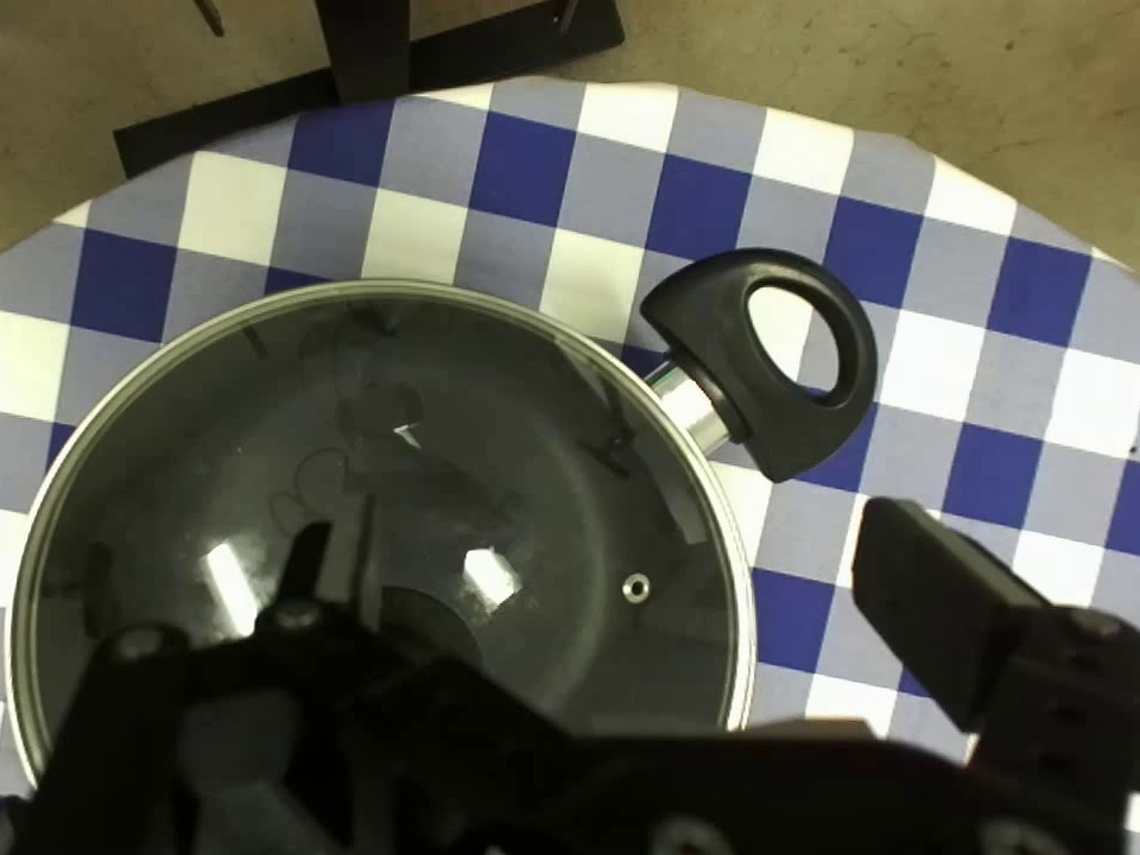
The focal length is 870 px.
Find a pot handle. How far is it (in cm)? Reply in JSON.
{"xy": [789, 423], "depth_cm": 28.8}
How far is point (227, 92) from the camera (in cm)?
108.9
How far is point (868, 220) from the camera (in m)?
0.39
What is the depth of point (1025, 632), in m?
0.12
